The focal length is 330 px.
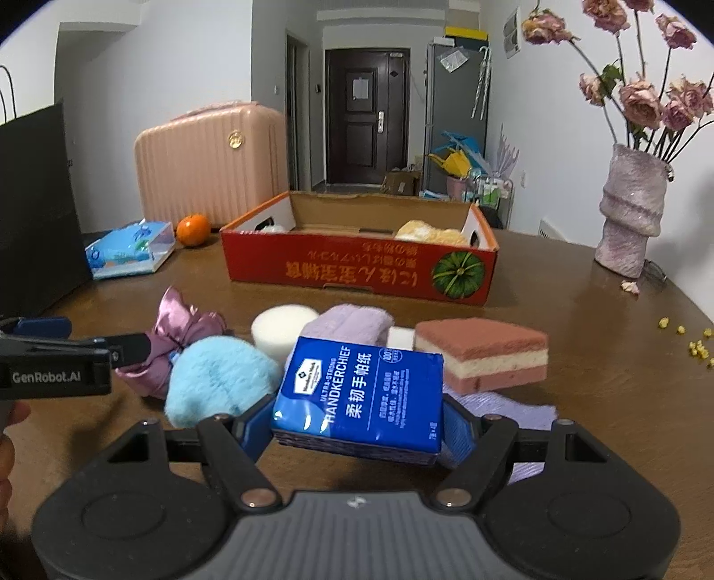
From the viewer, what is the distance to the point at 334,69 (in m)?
3.646

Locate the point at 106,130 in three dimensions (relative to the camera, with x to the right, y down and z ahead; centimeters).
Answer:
(-272.5, -207.5, 236.0)

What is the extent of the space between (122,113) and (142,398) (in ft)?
12.284

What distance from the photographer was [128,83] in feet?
6.755

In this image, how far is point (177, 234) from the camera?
511mm

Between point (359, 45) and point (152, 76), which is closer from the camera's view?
point (152, 76)

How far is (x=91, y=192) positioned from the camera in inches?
110.71

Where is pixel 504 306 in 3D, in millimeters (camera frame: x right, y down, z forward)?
(174, -19, 369)

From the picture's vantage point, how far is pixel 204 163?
50.7 centimetres

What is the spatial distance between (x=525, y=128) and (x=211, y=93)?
8.134ft

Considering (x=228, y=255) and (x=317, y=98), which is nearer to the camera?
(x=228, y=255)

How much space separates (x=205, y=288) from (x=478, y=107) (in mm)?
2957

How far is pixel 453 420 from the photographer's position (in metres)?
0.114

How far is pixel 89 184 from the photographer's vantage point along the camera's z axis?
2.752 meters

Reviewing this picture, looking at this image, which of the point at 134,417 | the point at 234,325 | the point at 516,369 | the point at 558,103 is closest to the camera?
the point at 516,369

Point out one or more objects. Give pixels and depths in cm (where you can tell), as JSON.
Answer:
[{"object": "white foam cylinder", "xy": [281, 328], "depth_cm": 26.9}, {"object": "blue handkerchief pack", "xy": [364, 395], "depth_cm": 12.8}, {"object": "lilac fuzzy cloth", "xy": [348, 324], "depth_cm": 24.8}, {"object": "lilac pouch", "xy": [504, 408]}, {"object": "pink-and-white sponge", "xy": [484, 357], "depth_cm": 19.3}, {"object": "red cardboard box", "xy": [357, 268], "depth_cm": 36.7}]

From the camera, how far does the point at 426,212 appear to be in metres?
0.530

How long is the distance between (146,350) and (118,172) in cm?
387.5
